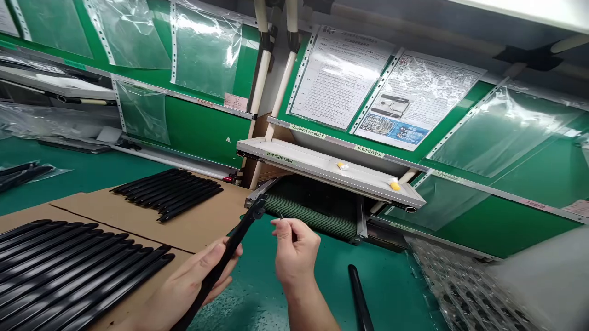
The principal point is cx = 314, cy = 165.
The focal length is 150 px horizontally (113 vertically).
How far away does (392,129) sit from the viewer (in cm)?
47.2

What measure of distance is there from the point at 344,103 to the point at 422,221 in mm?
693

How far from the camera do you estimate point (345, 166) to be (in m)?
0.525

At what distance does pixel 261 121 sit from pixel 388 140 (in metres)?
0.519

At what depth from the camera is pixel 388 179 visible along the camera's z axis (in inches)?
20.61

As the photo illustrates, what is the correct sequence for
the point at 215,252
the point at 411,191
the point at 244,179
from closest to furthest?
the point at 215,252
the point at 411,191
the point at 244,179

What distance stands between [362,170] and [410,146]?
19.0 cm

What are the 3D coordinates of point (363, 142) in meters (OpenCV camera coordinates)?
(0.175, -0.108, 0.524)

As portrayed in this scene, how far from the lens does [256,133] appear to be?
25.79 inches

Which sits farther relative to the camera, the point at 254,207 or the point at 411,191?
the point at 411,191

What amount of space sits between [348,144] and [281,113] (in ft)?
0.933

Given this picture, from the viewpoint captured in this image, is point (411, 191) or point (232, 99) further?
point (232, 99)

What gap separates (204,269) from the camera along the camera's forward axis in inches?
7.02

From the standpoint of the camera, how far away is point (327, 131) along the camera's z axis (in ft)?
1.690

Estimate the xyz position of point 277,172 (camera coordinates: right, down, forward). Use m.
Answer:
(-0.187, 0.052, 0.731)

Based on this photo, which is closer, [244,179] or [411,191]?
[411,191]

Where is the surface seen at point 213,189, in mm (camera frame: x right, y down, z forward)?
(-469, 153, 680)

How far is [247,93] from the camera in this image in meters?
0.533

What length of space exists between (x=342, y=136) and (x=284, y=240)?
437 millimetres

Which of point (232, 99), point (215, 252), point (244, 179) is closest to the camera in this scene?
point (215, 252)

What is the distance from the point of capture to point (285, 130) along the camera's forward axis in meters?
0.620

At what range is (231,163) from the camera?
70.7 cm

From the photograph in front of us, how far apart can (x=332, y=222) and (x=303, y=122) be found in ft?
1.736
